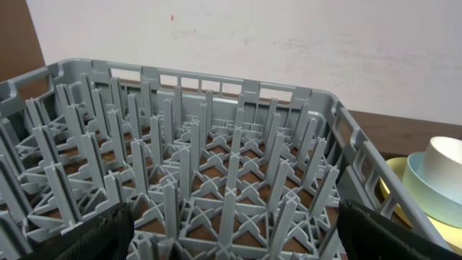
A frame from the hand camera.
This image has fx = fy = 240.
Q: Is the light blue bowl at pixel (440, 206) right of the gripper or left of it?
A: Right
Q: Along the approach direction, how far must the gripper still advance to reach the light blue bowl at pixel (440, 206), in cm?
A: 15.5 cm
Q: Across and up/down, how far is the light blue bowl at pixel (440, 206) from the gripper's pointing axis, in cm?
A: 26.7 cm right, 14.7 cm down
